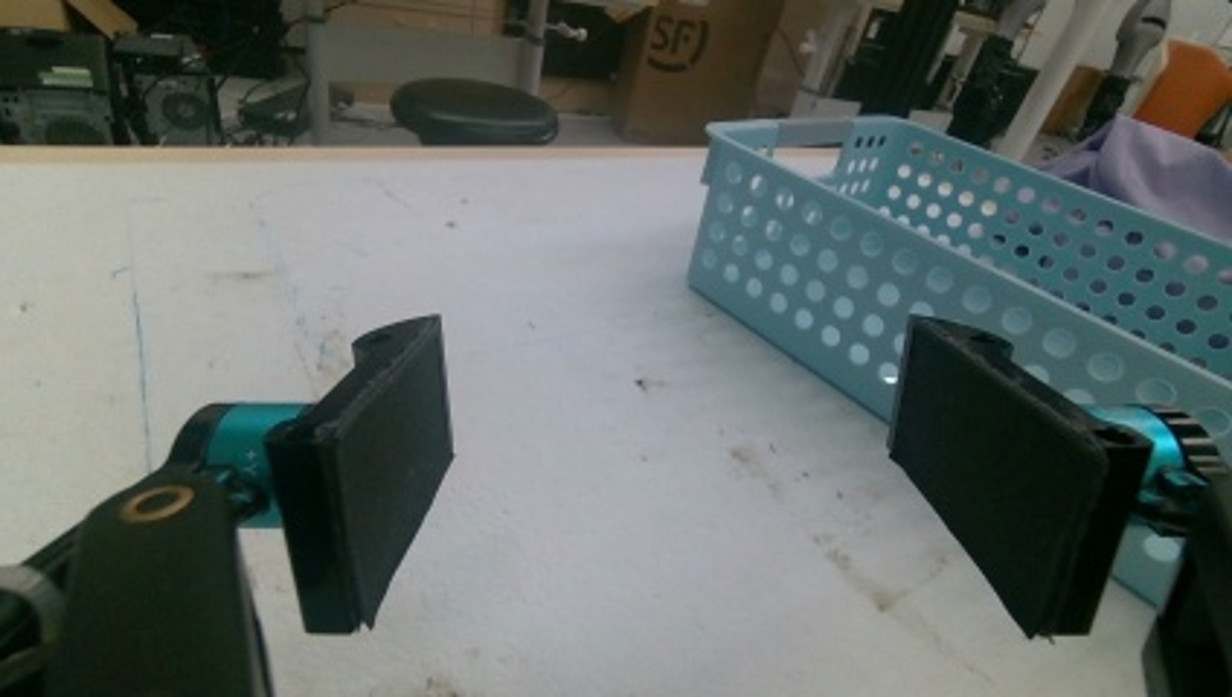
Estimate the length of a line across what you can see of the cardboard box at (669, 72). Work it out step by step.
Actual size ≈ 56.9 cm
Opposite edges: (620, 72), (759, 72)
Size in pixels = 759 - 620 = 139 px
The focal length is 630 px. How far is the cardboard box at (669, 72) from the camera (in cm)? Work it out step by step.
Distance from the camera = focal length × actual size / size in pixels = 630 × 56.9 / 139 = 257.9 cm
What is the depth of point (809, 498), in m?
0.232
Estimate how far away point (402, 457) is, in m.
0.082
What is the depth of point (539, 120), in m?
1.189
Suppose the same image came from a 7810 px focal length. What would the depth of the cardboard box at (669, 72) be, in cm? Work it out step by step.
Distance from the camera = focal length × actual size / size in pixels = 7810 × 56.9 / 139 = 3197.0 cm
